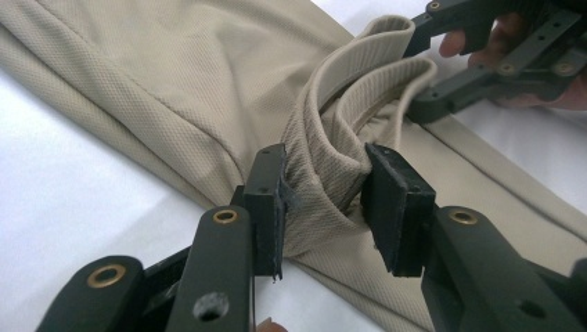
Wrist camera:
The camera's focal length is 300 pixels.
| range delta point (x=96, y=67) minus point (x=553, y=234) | -2.2 inches. |
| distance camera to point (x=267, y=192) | 2.9 inches. |
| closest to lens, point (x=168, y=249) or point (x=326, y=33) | Point (x=168, y=249). |
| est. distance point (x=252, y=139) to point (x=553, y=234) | 7.2 inches. |
